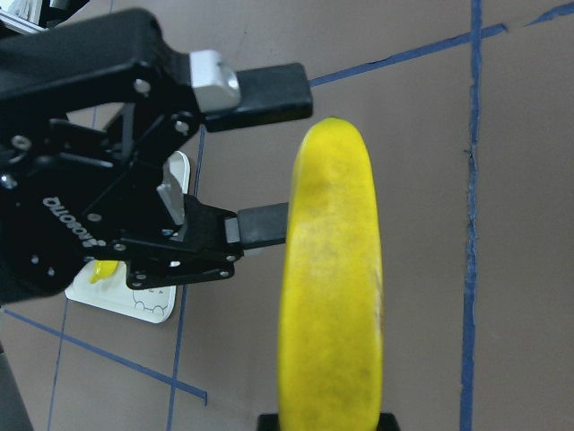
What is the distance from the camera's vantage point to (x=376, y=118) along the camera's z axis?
436 millimetres

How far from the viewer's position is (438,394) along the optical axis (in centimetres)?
35.4

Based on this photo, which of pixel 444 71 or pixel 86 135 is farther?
pixel 444 71

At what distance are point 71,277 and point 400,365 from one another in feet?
0.937

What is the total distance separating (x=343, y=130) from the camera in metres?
0.152

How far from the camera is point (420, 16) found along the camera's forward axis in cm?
42.0

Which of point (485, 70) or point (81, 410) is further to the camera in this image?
point (81, 410)

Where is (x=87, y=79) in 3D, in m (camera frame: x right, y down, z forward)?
(-0.070, -0.047, 0.145)

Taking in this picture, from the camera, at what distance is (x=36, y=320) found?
94.5 centimetres

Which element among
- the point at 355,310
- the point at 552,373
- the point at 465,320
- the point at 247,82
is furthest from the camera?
the point at 465,320

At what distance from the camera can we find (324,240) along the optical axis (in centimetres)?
13.0

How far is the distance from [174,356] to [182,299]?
3.18 inches

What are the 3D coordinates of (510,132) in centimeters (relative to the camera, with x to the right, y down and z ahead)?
(18.7, -6.8, 34.7)

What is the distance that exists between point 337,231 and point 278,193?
1.262 ft

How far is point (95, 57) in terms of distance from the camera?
0.147 meters

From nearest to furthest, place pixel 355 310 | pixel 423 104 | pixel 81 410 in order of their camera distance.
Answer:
1. pixel 355 310
2. pixel 423 104
3. pixel 81 410

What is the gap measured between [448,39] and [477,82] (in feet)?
0.186

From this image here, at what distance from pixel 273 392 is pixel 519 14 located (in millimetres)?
447

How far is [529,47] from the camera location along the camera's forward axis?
348mm

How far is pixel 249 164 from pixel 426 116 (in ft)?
0.799

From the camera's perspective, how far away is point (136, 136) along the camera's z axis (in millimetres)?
177

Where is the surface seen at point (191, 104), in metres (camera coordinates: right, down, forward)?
(-0.038, -0.043, 0.162)

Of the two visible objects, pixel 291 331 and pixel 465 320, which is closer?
pixel 291 331
